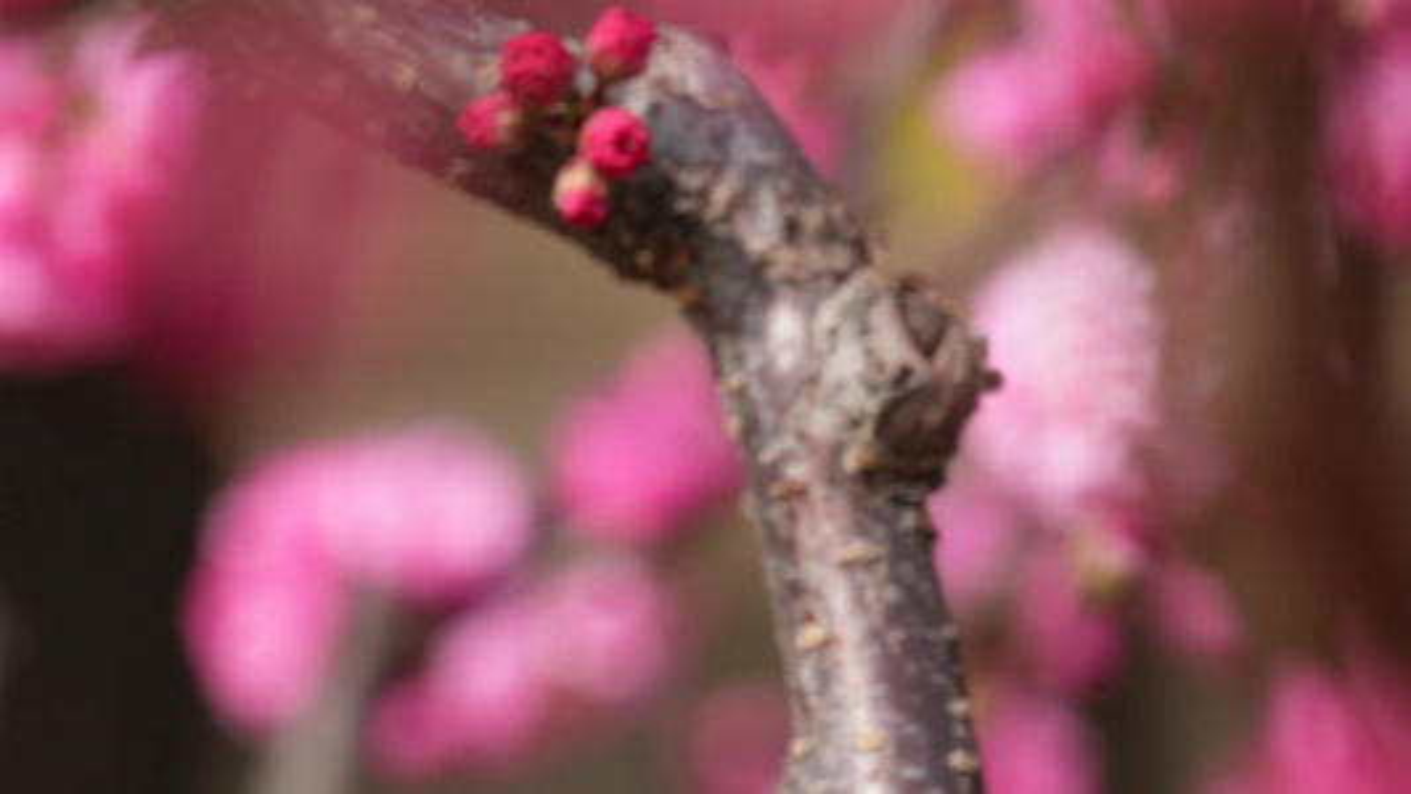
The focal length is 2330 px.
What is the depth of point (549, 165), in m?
0.20
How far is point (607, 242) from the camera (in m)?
0.21
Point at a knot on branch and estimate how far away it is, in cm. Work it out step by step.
Position in the image: (896, 379)
Edges: (890, 279), (904, 488)
Span in the image = √((904 − 890)² + (488 − 279)²) = 209 px
Actual span ≈ 1.8 cm
Depth = focal length × actual span / span in the image = 2330 × 1.8 / 209 = 20.1 cm
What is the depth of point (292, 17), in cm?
19.9
